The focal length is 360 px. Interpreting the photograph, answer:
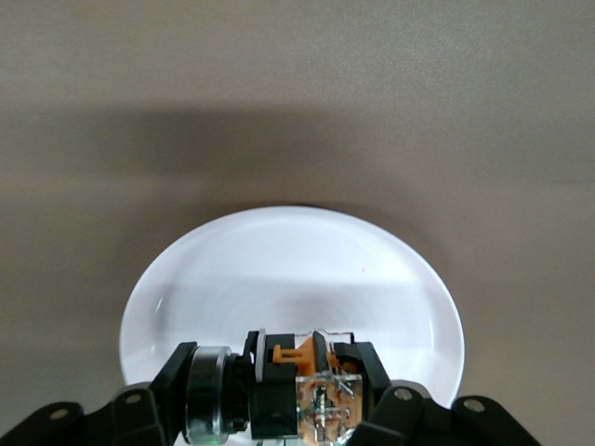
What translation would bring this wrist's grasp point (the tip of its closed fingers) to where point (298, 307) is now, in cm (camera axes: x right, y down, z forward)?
(1.0, -1.4, 3.5)

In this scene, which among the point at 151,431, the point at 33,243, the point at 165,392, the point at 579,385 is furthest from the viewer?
the point at 579,385

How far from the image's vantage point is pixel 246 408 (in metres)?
0.127

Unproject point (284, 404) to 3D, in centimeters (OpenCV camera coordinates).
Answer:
(-0.5, 6.2, 12.3)

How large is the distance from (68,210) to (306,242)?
0.125m

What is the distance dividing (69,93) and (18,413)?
0.208m

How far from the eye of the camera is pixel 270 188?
18.0cm

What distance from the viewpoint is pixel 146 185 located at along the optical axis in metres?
0.181

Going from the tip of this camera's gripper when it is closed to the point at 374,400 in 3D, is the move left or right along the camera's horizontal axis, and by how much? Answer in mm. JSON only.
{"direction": "right", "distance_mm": 35}

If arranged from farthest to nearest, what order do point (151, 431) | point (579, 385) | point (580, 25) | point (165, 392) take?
1. point (579, 385)
2. point (580, 25)
3. point (165, 392)
4. point (151, 431)

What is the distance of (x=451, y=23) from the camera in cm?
15.4

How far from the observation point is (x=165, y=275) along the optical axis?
18.8cm

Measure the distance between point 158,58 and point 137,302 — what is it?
12.0 centimetres

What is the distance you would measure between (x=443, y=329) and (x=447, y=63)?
134 millimetres

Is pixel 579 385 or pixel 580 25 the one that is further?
pixel 579 385

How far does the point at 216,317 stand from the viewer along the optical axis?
20.1cm

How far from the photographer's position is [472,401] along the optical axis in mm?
102

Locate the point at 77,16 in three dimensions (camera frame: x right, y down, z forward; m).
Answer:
(-0.097, -0.091, 0.156)

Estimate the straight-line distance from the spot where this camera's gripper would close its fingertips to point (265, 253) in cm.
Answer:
5.1

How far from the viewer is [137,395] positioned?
0.364 feet

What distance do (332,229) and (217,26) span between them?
107 millimetres

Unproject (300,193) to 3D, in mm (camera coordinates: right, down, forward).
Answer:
(1, -15, 181)

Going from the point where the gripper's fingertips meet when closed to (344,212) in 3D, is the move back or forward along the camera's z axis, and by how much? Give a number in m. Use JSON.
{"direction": "forward", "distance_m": 0.021}

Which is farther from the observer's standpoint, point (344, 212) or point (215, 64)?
point (344, 212)

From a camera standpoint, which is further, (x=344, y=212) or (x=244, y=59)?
(x=344, y=212)

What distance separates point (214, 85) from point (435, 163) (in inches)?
4.38

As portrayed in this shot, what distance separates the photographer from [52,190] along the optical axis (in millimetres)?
182
